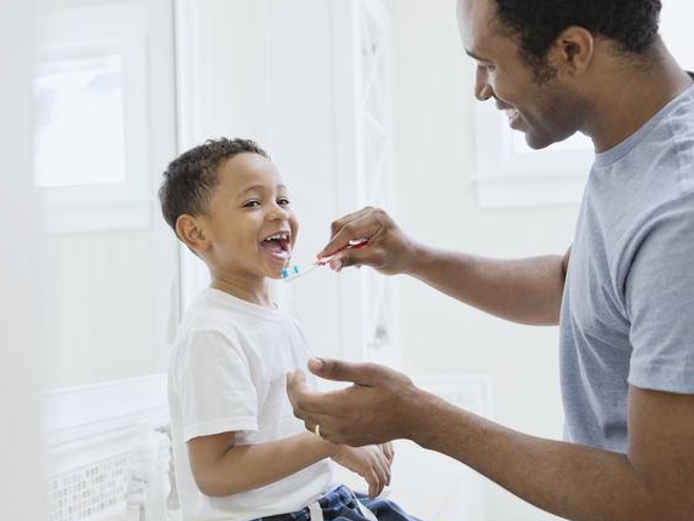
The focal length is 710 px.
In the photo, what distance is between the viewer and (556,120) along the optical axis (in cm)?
99

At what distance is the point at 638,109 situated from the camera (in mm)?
932

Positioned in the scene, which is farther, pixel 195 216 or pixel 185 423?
pixel 195 216

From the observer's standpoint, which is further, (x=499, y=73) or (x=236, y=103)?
(x=236, y=103)

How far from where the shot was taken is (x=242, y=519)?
108 centimetres

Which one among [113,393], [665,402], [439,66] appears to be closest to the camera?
[665,402]

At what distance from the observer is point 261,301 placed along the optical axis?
4.28ft

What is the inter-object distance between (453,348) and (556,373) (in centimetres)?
36

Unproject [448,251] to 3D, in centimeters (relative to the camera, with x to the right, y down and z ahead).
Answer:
(21, -2, 145)

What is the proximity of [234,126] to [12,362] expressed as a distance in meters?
1.79

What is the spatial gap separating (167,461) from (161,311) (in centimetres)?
36

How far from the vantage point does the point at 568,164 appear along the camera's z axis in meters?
2.51

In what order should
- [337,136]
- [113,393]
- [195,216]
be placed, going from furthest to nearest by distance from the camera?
1. [337,136]
2. [113,393]
3. [195,216]

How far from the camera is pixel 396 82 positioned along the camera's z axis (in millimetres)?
2675

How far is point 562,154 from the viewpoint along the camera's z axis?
2.53 meters

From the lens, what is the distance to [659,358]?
755mm

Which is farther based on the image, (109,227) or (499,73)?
(109,227)

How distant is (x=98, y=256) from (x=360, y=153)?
0.91 metres

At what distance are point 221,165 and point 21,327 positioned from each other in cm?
90

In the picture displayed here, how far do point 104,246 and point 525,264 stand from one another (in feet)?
2.89

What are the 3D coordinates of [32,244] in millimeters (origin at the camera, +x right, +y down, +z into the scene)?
(-190, -10, 421)

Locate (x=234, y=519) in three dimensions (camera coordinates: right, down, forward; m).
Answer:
(-0.17, 0.40, 1.08)

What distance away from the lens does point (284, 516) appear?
1101 mm
